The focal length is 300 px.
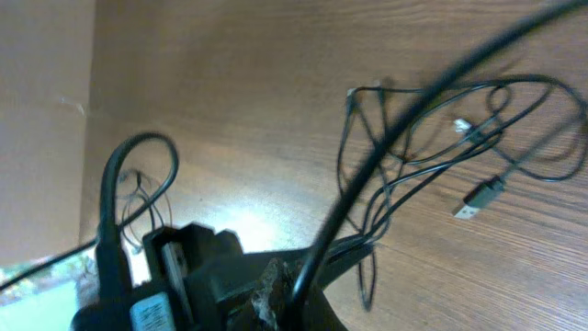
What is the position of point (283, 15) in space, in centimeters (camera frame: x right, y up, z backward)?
(-1.1, 20.3, -40.4)

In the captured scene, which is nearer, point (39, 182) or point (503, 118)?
point (503, 118)

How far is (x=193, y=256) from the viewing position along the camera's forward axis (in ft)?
0.570

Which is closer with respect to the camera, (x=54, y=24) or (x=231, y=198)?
(x=231, y=198)

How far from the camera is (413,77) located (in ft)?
0.996

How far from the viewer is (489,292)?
0.871 ft

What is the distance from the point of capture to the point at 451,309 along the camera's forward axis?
28.3 cm

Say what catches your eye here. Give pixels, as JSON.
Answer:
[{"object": "blurred arm cable", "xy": [368, 165]}]

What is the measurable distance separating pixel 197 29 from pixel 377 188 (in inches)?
16.17

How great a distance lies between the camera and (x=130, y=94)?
2.154 ft

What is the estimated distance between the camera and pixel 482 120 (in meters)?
0.268

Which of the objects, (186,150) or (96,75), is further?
(96,75)

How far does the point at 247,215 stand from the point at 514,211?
1.056 feet

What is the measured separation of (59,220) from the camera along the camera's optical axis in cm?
77.2

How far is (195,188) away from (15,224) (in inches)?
20.99

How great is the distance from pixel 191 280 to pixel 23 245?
851mm

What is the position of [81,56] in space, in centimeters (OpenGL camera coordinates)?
(-53.0, 27.3, -74.5)

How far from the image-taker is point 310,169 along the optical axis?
378 mm
